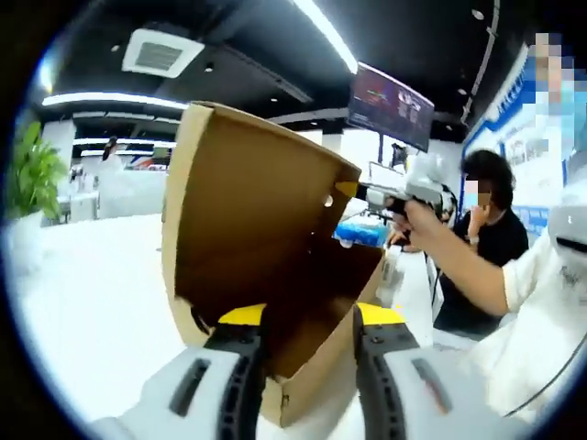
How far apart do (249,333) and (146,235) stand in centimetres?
88.5

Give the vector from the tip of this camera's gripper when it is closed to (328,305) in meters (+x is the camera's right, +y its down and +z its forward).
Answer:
(0.035, 0.074, 0.146)

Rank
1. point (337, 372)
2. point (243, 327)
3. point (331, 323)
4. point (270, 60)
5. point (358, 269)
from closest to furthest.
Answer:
point (243, 327) < point (337, 372) < point (331, 323) < point (358, 269) < point (270, 60)

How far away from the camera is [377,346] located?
66mm

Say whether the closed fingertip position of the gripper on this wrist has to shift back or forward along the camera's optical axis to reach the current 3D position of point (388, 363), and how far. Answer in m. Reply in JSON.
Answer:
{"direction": "back", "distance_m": 0.073}

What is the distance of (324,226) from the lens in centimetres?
33.9

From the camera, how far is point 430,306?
0.237m

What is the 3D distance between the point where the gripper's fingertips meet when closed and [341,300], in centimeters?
18.3

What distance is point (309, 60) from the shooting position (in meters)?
2.042

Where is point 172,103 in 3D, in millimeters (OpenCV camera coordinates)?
(-2534, -2250, 2433)

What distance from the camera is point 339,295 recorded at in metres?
0.296

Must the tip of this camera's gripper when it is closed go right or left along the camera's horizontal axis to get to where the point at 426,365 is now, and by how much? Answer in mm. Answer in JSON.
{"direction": "right", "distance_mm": 45}

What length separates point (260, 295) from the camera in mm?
265

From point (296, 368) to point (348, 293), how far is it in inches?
6.61

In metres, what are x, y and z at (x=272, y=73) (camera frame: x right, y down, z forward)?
(-0.545, -2.339, 2.333)

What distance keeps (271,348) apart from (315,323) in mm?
72

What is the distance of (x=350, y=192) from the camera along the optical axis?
12.25 inches

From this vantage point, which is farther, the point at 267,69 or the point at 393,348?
the point at 267,69

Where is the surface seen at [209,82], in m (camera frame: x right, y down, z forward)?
(-1.599, -2.295, 2.218)

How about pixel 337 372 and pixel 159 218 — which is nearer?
pixel 337 372

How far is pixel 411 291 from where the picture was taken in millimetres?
287

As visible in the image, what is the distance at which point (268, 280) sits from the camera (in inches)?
10.71

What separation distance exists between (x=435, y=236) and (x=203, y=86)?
365.4cm

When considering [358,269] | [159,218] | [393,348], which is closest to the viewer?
[393,348]

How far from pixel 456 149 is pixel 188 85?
16.135 feet

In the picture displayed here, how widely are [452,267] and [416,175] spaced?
6.22 inches

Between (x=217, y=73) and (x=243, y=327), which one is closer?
(x=243, y=327)
